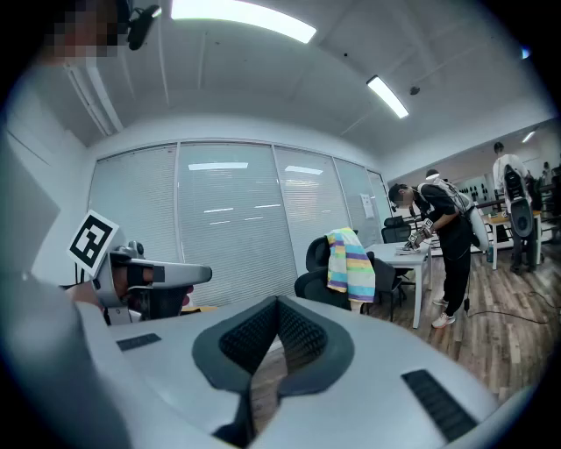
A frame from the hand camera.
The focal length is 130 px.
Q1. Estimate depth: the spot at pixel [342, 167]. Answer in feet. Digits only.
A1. 6.6

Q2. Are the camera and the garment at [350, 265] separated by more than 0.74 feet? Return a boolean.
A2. True

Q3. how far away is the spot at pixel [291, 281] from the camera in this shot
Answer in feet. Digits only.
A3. 4.3

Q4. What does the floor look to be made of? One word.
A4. Wood

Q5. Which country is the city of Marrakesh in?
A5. Morocco

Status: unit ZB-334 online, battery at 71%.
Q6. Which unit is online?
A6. The unit online is ZB-334.

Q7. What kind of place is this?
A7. An office or workshop room

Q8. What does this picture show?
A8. A wide-angle view past a gray and black gripper into a room with glass partitions, where a person in black leans over a white table near a chair draped with a striped cloth.

